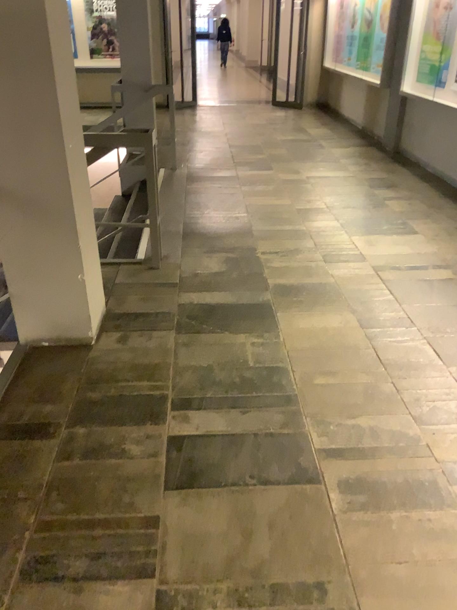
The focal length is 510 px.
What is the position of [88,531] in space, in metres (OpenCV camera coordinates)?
(-0.46, 0.76, 1.66)

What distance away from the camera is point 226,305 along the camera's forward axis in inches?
120

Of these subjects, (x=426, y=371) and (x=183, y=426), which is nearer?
(x=183, y=426)

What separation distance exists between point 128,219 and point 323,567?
3.68 metres

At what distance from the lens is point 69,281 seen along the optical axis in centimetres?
253

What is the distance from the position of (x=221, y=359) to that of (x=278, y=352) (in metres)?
0.30

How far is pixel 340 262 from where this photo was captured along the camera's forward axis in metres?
3.63

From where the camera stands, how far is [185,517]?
1.71 m

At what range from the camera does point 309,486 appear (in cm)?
184

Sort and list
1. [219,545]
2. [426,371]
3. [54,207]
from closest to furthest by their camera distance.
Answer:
[219,545]
[54,207]
[426,371]

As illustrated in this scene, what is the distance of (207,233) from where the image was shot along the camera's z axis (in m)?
4.11

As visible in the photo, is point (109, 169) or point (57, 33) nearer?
point (57, 33)

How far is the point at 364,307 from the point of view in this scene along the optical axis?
3049 mm

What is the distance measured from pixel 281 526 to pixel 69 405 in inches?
42.2

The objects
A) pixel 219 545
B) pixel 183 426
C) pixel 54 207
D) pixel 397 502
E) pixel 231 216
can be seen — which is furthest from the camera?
pixel 231 216

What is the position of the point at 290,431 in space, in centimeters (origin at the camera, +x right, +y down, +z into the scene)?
(26, 55, 209)

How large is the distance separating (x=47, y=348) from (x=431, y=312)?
2.16 meters

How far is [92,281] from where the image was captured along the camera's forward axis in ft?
8.75

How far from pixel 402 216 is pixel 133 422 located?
132 inches

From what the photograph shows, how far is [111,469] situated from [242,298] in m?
1.48

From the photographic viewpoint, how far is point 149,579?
59.8 inches

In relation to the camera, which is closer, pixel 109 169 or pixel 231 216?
pixel 109 169

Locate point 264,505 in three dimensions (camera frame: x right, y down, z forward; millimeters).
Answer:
(127, 718, 1756)
